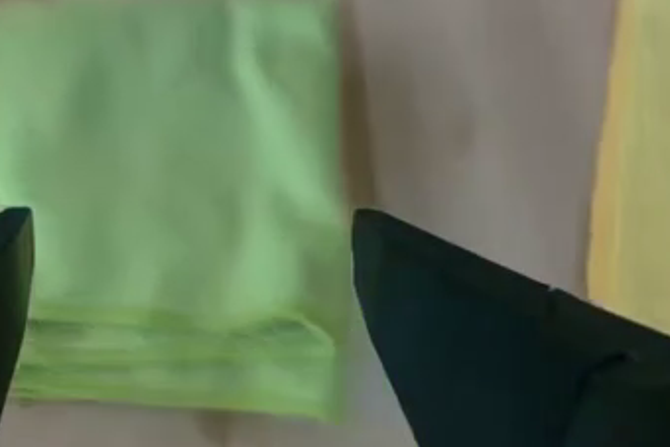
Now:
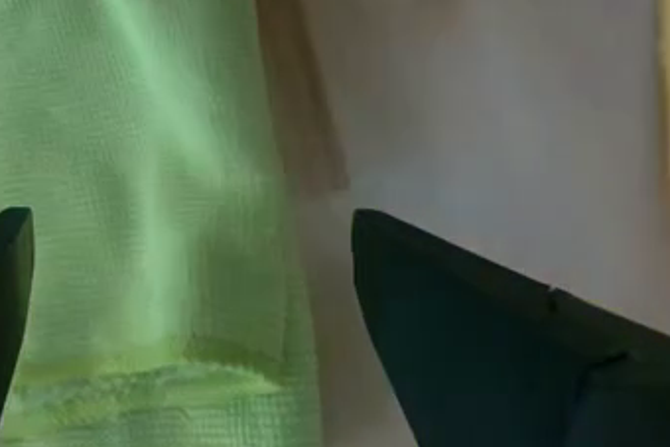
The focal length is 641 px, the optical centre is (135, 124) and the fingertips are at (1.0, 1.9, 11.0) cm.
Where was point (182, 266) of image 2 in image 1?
[279, 264]
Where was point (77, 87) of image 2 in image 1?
[217, 138]
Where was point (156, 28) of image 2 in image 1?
[280, 110]
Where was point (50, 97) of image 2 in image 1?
[196, 140]
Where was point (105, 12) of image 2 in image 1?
[244, 94]
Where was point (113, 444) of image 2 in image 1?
[206, 378]
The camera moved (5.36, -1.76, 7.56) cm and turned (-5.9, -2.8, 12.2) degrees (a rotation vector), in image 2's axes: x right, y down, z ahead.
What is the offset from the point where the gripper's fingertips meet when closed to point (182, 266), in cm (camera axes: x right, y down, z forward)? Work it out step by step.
Same point in image 1: (279, 264)
Lens distortion: small
With the camera's turn undone = (279, 264) rotated by (5.9, 2.8, -12.2) degrees = (329, 161)
Shift in x = 329 - 182 = 147 px
Pixels from centre = 329 - 135 = 194 px
Depth = (focal length * move right - pixels from centre * move ahead) / shift = (641 * 5.36 - 194 * 7.56) / 147 = (3435.76 - 1466.64) / 147 = 1969.12 / 147 = 13.4 cm
Right of the camera = (x - centre x) * depth / focal length = (182 - 135) * 13.4 / 641 = 1.0 cm
Down from the camera = (y - centre y) * depth / focal length = (266 - 124) * 13.4 / 641 = 3.0 cm
From the fingertips = (right, down, depth) - fingertips = (1.0, 3.0, 13.4) - (1.0, 1.9, 11.0) = (0.0, 1.1, 2.4) cm
Between the fingers? no
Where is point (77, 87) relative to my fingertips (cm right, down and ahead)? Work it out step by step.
Same point in image 1: (217, 138)
Lens distortion: small
With the camera's turn undone = (217, 138) rotated by (5.9, 2.8, -12.2) degrees = (243, 51)
Shift in x = 243 - 77 = 166 px
Pixels from centre = 243 - 135 = 108 px
Depth = (focal length * move right - pixels from centre * move ahead) / shift = (641 * 5.36 - 108 * 7.56) / 166 = (3435.76 - 816.48) / 166 = 2619.28 / 166 = 15.8 cm
Right of the camera = (x - centre x) * depth / focal length = (77 - 135) * 15.8 / 641 = -1.4 cm
Down from the camera = (y - centre y) * depth / focal length = (87 - 124) * 15.8 / 641 = -0.9 cm
From the fingertips = (right, down, depth) - fingertips = (-1.4, -0.9, 15.8) - (1.0, 1.9, 11.0) = (-2.4, -2.8, 4.8) cm
Between the fingers? no
